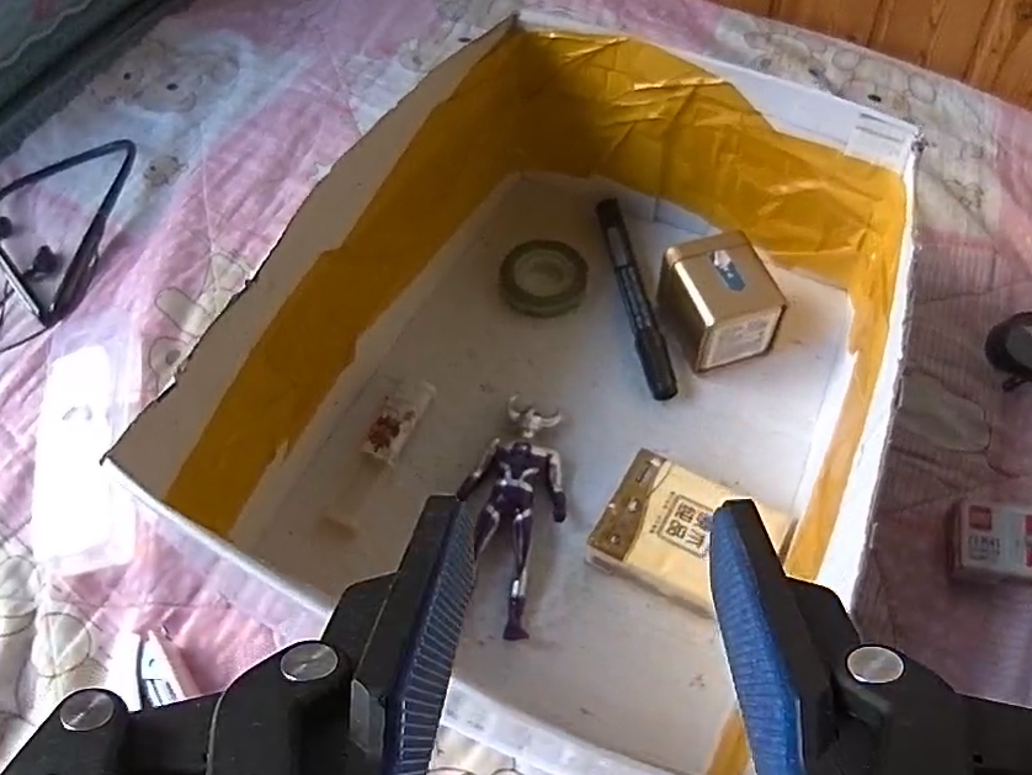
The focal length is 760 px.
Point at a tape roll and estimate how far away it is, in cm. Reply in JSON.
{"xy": [546, 277], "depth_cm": 41.1}
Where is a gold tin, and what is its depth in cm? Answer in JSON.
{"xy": [721, 314], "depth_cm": 35.1}
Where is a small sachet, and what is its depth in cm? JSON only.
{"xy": [395, 421], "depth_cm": 34.5}
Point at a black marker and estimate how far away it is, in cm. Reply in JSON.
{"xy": [634, 296], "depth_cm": 39.6}
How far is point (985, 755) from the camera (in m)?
0.06
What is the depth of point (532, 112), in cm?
42.4
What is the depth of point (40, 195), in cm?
44.9
